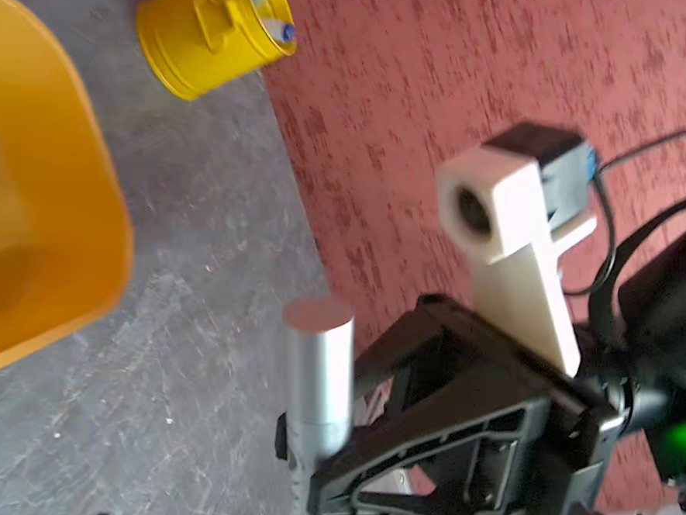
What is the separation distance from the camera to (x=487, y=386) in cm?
19.2

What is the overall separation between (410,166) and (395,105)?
83 mm

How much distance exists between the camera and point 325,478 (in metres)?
0.171

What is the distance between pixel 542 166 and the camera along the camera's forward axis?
0.172 metres

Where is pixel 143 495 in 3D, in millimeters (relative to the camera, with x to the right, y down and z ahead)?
(-134, 149, 352)

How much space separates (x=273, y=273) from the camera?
0.607m

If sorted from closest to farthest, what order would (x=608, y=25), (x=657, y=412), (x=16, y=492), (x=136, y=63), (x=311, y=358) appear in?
(x=311, y=358) < (x=657, y=412) < (x=16, y=492) < (x=136, y=63) < (x=608, y=25)

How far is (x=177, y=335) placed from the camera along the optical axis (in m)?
0.425

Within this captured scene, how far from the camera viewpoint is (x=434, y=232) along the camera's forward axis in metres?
0.767

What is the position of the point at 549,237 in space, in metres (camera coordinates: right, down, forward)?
(0.073, -0.007, 0.184)

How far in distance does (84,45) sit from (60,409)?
260 mm

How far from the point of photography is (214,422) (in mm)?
440

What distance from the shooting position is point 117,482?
0.336 meters

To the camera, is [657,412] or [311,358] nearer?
[311,358]

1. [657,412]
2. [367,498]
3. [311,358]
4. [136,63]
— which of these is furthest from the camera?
[136,63]

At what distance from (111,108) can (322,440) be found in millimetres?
344

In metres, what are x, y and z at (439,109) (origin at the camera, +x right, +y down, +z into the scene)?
(0.136, -0.194, 0.729)

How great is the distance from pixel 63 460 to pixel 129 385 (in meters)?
0.068

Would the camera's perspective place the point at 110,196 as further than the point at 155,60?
No

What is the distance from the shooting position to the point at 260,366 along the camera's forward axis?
1.741 ft

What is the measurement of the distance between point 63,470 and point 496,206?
0.280 m

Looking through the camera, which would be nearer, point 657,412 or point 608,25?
point 657,412

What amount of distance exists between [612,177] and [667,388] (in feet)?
1.688
